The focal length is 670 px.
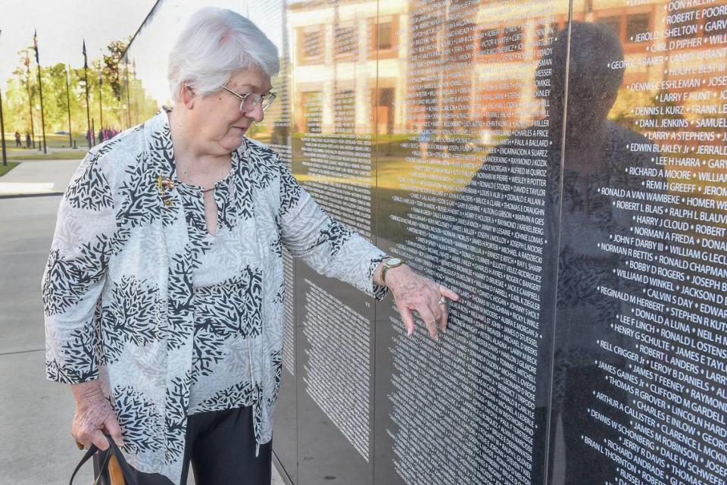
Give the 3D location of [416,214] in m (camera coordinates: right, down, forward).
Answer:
(0.20, -0.10, 2.49)

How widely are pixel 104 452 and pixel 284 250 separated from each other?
7.09 feet

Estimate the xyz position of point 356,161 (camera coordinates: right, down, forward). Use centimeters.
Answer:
(-3, -37, 303)

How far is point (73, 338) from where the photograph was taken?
2098 mm

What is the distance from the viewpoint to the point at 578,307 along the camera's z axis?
5.37 ft

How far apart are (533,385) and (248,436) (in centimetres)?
104

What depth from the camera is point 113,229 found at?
2.04 m

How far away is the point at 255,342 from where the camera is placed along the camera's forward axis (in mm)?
2225

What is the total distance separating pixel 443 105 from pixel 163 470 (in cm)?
150

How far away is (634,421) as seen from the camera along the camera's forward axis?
148 centimetres

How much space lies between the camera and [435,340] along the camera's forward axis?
235 cm

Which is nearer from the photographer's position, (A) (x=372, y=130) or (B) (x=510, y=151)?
(B) (x=510, y=151)

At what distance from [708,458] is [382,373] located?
1632 millimetres

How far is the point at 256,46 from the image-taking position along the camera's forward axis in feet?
6.77

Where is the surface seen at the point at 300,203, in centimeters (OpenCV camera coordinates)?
(-23, -14, 243)

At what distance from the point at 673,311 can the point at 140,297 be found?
1504 millimetres

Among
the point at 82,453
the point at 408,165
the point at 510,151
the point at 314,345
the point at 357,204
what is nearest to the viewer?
the point at 510,151

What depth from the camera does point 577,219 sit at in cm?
163

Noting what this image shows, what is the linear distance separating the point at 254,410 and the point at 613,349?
124cm

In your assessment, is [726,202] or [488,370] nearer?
[726,202]

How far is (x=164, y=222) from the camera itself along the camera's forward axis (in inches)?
82.3

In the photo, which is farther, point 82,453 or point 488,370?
point 82,453

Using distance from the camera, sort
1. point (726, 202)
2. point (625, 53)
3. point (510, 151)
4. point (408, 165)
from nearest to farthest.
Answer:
point (726, 202)
point (625, 53)
point (510, 151)
point (408, 165)
